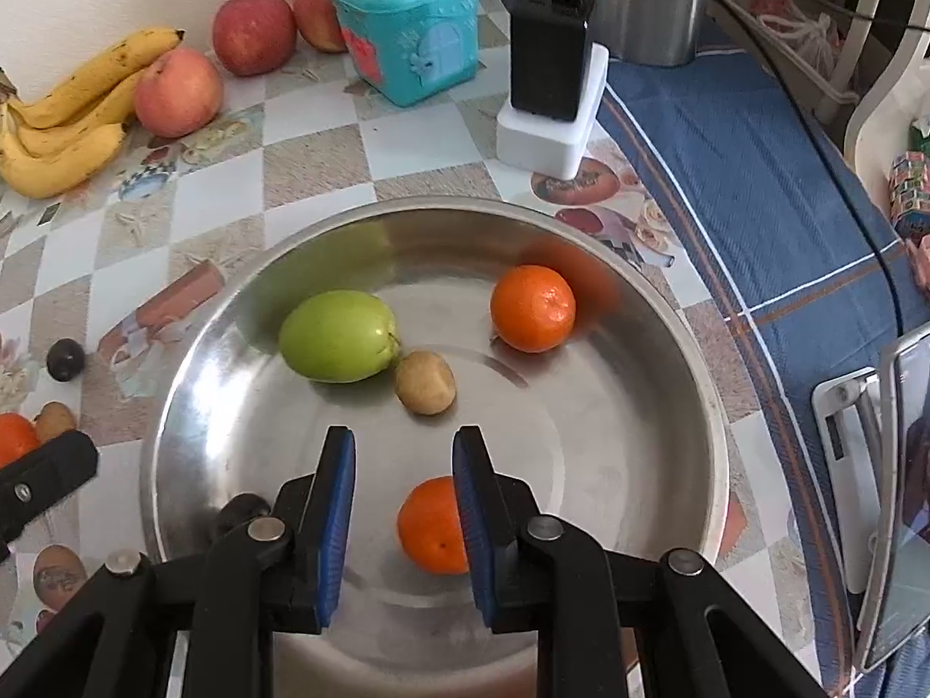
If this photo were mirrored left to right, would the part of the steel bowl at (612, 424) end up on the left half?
yes
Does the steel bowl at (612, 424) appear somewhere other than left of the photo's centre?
yes
